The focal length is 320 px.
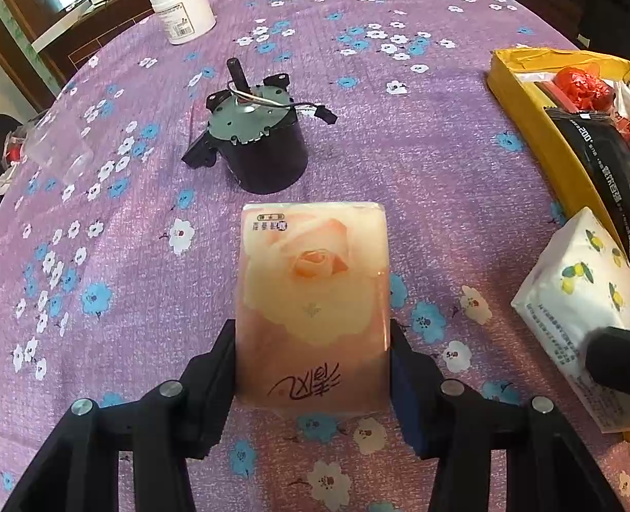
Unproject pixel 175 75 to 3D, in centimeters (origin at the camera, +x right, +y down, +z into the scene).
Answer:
(-18.4, -23.6, 33.8)

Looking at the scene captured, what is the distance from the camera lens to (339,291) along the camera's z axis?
106mm

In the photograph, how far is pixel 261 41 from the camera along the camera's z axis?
33.6 centimetres

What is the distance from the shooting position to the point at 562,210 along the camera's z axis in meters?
0.17

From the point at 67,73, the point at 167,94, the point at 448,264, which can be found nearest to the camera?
the point at 448,264

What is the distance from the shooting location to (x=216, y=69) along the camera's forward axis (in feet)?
1.03

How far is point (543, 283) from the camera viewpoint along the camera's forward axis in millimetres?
75

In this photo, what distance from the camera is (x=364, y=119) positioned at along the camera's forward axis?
23.2cm

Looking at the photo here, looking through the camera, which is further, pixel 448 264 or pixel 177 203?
pixel 177 203

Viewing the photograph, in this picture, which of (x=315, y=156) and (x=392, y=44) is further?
(x=392, y=44)

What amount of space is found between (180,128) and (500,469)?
0.34m

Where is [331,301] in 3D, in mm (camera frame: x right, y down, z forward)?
(6, 15, 105)

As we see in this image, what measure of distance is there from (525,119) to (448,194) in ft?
0.32

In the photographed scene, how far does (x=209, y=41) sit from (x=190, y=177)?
0.29m

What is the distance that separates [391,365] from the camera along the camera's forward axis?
98mm

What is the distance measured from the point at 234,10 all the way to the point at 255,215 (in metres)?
0.52

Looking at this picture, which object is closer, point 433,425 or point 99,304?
point 433,425

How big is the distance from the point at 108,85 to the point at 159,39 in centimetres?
13.1

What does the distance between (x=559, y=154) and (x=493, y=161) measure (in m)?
0.05

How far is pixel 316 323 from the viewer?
0.339 ft

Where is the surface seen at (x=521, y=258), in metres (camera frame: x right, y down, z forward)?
(0.125, 0.003, 0.163)

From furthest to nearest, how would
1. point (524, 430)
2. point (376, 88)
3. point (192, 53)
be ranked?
point (192, 53), point (376, 88), point (524, 430)

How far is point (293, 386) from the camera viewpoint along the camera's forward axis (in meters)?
0.10
